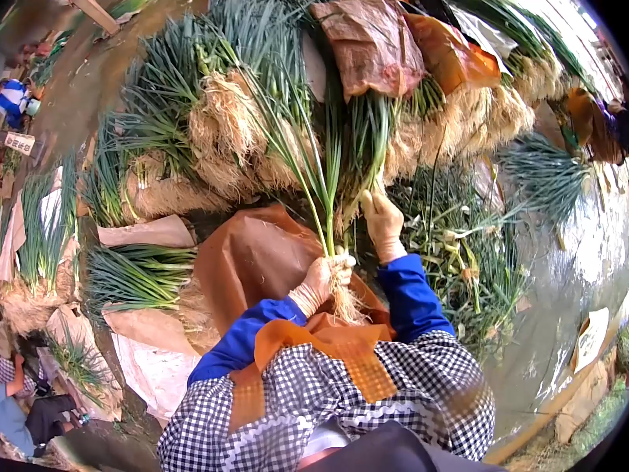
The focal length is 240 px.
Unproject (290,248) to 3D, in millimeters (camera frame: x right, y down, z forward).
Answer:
(-51, 28, 524)

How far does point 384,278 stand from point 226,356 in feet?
1.09

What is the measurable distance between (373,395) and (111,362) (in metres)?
1.53

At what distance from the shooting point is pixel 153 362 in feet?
2.86

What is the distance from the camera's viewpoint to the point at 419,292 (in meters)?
0.43

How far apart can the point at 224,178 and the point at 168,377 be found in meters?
1.01

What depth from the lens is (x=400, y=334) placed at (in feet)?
1.43

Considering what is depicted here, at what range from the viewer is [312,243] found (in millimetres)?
563

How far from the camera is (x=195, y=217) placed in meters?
0.87

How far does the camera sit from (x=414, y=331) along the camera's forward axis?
40.2 cm

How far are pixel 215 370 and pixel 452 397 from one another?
0.36 m

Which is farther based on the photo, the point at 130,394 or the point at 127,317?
the point at 130,394

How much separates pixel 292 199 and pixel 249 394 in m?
0.70

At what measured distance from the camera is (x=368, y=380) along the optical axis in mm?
244

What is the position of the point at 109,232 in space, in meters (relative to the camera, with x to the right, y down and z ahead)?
(-0.858, -0.017, 0.742)

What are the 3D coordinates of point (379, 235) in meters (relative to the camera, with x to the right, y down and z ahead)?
(0.129, -0.001, 0.467)

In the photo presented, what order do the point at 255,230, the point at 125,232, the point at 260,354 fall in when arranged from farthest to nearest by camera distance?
the point at 125,232 > the point at 255,230 > the point at 260,354

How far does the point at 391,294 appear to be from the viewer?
456mm

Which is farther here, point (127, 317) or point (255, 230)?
point (127, 317)

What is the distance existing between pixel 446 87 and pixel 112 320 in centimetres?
156.1

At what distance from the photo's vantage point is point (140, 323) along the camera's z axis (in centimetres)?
76.5

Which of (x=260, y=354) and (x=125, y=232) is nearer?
(x=260, y=354)

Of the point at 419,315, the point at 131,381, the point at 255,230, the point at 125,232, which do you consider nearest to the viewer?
the point at 419,315
